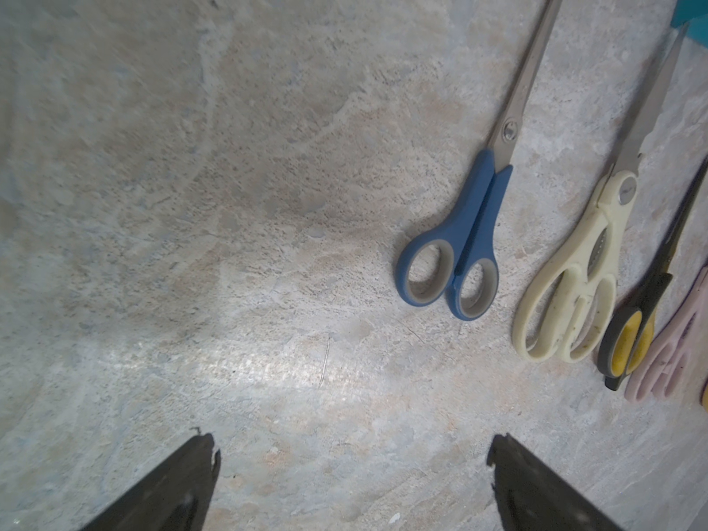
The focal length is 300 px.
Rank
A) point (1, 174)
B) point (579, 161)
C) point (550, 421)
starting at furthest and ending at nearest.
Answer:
point (550, 421), point (579, 161), point (1, 174)

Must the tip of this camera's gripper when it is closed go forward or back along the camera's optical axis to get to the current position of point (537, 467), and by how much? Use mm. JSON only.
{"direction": "back", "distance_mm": 21}

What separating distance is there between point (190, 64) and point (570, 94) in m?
0.180

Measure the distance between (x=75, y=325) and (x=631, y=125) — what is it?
11.71 inches

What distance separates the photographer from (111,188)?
0.100 m

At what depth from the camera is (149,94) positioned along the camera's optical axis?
98 millimetres

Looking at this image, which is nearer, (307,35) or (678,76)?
(307,35)

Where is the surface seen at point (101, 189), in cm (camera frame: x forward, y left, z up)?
(9.9, 8.3, 2.3)

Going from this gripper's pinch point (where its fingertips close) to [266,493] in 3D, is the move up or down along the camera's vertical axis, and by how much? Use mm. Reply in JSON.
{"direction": "down", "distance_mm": 59}

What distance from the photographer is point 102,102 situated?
3.72 inches

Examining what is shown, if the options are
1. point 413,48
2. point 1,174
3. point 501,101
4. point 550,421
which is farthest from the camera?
point 550,421

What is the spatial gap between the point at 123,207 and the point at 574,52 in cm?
21.4

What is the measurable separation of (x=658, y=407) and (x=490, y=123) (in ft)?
1.230

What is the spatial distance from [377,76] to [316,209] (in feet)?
0.183

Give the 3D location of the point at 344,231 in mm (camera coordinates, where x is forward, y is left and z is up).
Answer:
(134, 4, 14)

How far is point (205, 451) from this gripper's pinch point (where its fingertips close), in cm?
4.5

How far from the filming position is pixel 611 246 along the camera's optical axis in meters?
0.190

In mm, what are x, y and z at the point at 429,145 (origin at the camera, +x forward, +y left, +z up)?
(139, -35, 51)

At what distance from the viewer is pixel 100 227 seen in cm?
10.1

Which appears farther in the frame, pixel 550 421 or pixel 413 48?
pixel 550 421

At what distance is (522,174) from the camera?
16.3cm

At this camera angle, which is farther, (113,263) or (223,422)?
(223,422)

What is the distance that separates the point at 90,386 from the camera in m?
0.111

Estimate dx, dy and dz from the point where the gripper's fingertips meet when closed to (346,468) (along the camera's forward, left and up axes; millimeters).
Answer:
(76, 5, -57)

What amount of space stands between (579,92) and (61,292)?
249mm

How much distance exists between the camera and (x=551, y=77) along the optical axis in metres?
0.154

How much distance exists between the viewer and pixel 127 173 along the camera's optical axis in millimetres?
101
